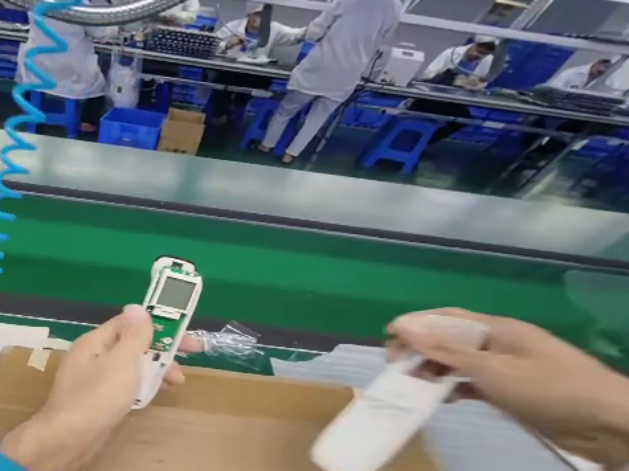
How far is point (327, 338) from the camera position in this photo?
46.5cm

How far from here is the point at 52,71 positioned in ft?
8.847

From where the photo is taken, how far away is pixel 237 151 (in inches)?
175.30

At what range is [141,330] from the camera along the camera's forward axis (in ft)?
0.812

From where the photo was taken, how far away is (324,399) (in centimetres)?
37.8

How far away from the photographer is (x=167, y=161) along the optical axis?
3154mm

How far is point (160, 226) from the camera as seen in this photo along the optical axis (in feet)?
2.203

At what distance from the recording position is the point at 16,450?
14.6 cm

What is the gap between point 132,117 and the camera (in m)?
2.894
